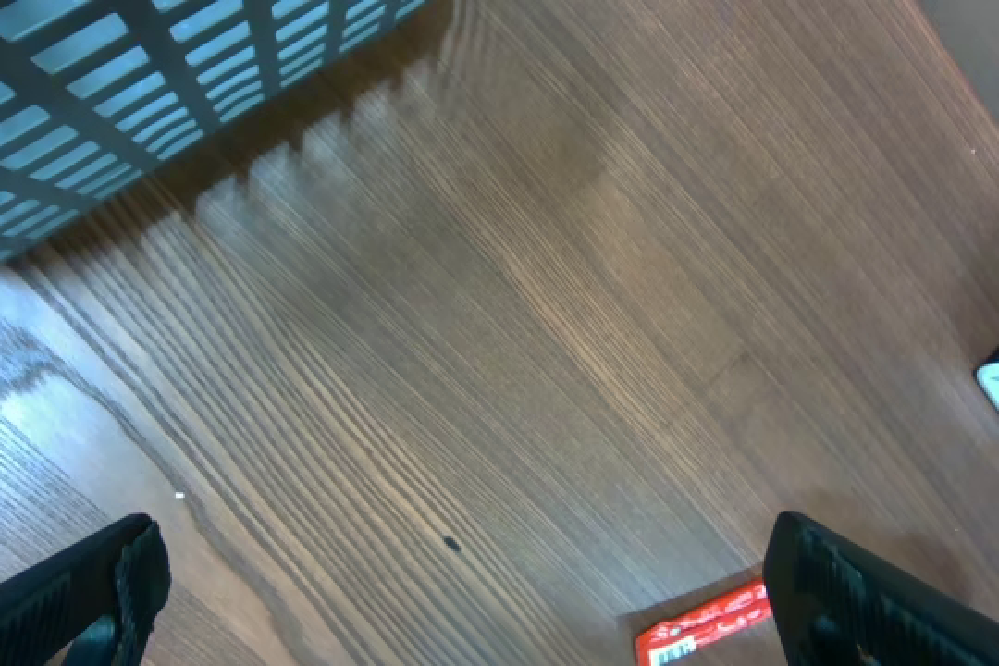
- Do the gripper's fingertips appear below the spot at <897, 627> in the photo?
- No.
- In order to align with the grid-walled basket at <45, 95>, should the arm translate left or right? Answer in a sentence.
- To line up with the grid-walled basket at <45, 95>, the gripper must shift left.
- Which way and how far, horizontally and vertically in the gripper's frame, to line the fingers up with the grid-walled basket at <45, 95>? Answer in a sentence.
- Aligning the claw with the grid-walled basket at <45, 95> in the end effector's frame takes 12.7 centimeters left and 5.8 centimeters up.
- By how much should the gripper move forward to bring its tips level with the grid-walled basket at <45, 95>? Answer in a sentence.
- Along the tool axis, the grid-walled basket at <45, 95> sits beyond the tool tip by 12.2 centimeters.
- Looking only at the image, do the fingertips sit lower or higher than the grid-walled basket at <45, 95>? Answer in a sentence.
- The fingertips are lower in the image.
